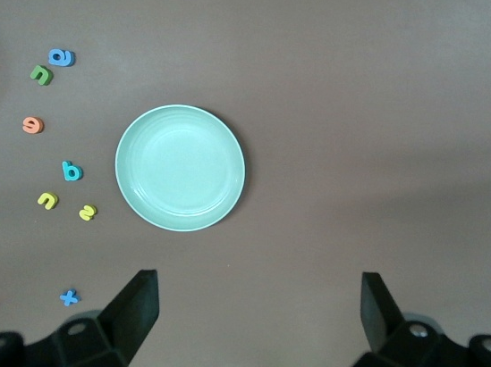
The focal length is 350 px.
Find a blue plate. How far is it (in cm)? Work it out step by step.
Location: (179, 161)
Edge pixels: (115, 167), (244, 167)
Span in pixels = 244 - 115 = 129 px
Physical span: about 19.8 cm
Depth = focal length * physical span / span in pixels = 350 * 19.8 / 129 = 53.7 cm
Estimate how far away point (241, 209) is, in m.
0.564
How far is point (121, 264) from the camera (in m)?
0.583
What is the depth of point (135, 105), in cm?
53.6
